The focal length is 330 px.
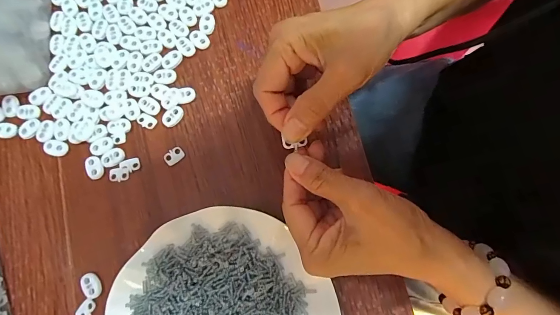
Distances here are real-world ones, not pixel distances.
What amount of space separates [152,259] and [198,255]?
0.135ft

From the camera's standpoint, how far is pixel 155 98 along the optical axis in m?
0.331

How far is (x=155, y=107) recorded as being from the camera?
0.329 metres

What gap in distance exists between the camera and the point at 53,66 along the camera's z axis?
34.1 cm

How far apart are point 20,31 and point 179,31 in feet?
0.548

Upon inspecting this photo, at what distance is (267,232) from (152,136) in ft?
0.483

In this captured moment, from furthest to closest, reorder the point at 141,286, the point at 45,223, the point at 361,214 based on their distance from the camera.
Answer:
the point at 45,223 → the point at 141,286 → the point at 361,214

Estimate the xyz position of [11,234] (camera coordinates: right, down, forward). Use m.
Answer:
(-0.260, 0.074, 0.323)

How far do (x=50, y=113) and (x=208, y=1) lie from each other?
195 millimetres

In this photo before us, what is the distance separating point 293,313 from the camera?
10.90 inches

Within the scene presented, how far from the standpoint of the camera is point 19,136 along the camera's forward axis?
329 millimetres

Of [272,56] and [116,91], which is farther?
[116,91]

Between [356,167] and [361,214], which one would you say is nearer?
[361,214]

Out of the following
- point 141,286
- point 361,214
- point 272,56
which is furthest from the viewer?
point 141,286

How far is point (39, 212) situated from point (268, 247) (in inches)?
8.94

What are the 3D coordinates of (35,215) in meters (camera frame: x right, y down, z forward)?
(-0.237, 0.056, 0.324)

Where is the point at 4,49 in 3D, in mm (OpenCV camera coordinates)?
(-279, -110, 338)

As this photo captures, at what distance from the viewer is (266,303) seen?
0.913 feet

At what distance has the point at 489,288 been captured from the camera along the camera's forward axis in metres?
0.208

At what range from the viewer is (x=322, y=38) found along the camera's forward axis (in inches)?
8.55

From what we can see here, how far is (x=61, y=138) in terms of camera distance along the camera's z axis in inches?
12.87

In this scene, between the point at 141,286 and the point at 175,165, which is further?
the point at 175,165

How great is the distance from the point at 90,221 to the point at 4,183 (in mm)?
103
